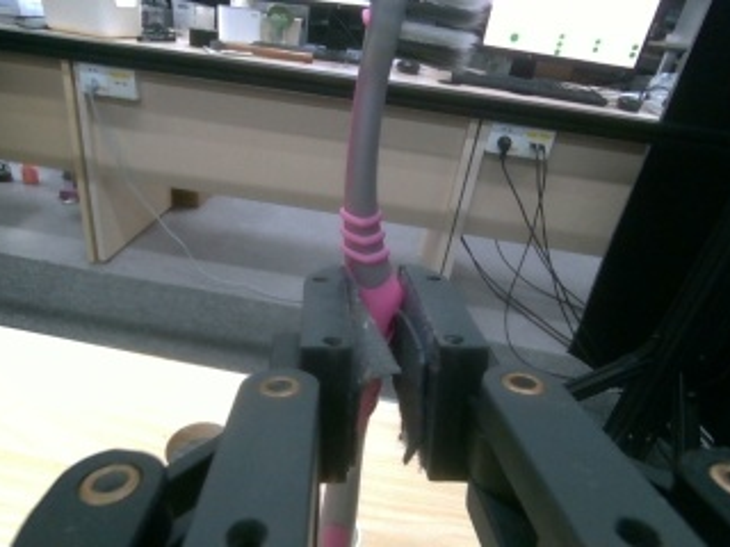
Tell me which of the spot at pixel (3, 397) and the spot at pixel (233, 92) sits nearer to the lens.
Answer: the spot at pixel (3, 397)
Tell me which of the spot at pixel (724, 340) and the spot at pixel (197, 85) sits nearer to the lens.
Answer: the spot at pixel (724, 340)
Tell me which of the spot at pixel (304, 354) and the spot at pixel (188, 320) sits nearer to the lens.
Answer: the spot at pixel (304, 354)
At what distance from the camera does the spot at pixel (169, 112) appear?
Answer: approximately 5 feet
